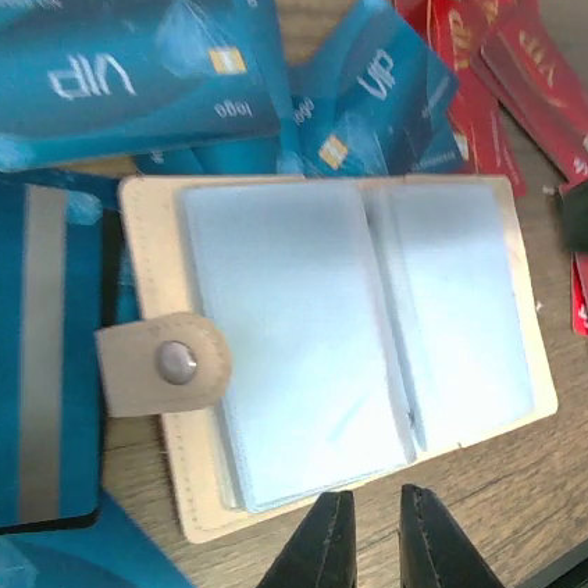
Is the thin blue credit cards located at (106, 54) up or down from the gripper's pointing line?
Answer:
up
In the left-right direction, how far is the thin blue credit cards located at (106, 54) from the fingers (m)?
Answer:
left: 0.080 m
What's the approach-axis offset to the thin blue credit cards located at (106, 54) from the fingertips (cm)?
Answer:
10.5 cm
